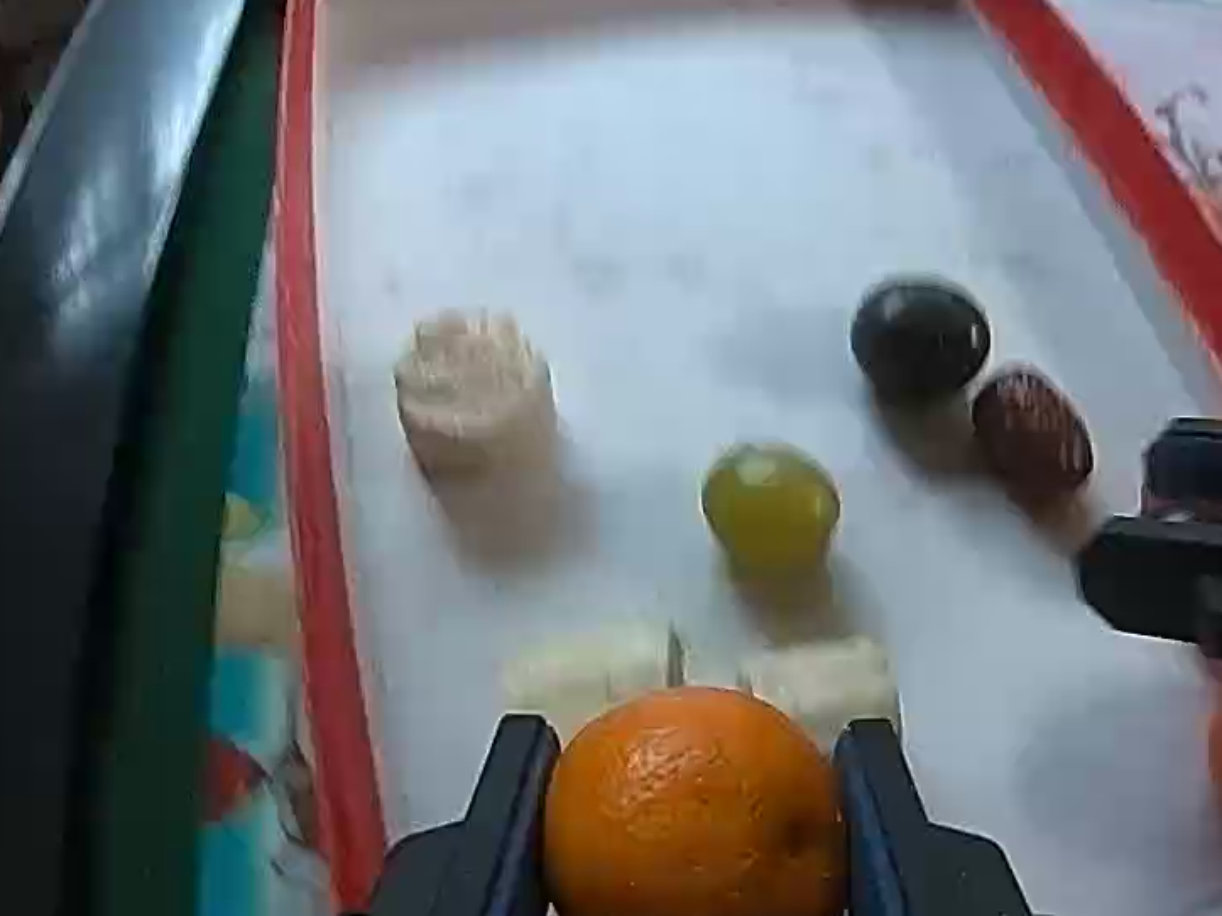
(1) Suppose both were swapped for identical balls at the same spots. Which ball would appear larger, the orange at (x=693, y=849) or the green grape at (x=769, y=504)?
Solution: the orange
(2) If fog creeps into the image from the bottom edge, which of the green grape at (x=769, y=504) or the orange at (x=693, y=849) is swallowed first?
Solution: the orange
